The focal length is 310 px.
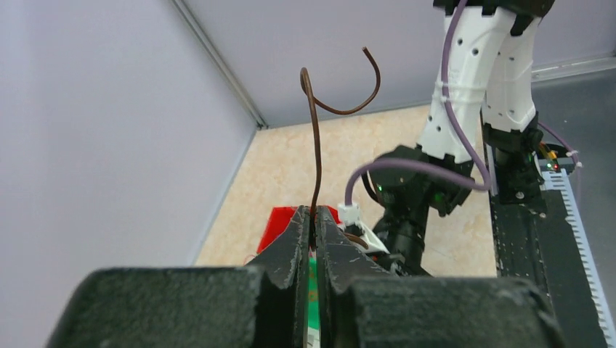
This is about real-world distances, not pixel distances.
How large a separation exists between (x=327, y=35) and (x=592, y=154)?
654mm

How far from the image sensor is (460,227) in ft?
2.011

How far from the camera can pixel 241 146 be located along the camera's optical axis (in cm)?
108.4

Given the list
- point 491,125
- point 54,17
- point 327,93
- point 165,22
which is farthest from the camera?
point 327,93

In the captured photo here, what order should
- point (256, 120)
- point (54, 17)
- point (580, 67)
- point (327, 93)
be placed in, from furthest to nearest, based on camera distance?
1. point (256, 120)
2. point (327, 93)
3. point (580, 67)
4. point (54, 17)

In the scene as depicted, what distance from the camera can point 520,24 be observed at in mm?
374

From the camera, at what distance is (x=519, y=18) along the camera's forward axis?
367 millimetres

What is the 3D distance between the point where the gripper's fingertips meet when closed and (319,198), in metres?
0.656

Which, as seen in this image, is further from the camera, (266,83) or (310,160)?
(266,83)

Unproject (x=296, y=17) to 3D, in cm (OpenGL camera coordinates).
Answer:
(-4.4, 41.7, -83.1)

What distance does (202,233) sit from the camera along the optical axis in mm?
899

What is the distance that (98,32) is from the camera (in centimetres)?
67.2

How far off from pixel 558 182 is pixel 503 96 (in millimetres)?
241

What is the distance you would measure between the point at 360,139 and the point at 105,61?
64.0 cm

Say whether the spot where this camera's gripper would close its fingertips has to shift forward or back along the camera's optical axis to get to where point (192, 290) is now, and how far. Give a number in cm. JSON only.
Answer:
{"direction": "back", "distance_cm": 11.7}

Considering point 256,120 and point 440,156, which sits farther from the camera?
point 256,120

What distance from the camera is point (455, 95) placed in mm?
372

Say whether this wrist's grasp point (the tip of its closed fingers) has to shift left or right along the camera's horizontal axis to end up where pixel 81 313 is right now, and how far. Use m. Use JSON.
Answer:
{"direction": "left", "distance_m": 0.023}

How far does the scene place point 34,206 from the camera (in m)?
0.559

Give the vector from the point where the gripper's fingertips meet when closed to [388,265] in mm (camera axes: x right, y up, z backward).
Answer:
(76, -73, -165)

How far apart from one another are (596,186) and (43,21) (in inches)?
41.93

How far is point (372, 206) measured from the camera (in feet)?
2.381

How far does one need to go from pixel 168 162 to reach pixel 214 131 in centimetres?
19.9

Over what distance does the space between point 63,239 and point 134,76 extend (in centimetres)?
39.2

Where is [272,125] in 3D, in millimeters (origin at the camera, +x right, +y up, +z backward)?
(-153, 180, -1169)

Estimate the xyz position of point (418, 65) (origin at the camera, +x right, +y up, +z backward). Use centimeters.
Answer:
(29.1, 30.0, -86.1)

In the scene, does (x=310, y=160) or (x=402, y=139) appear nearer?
(x=402, y=139)
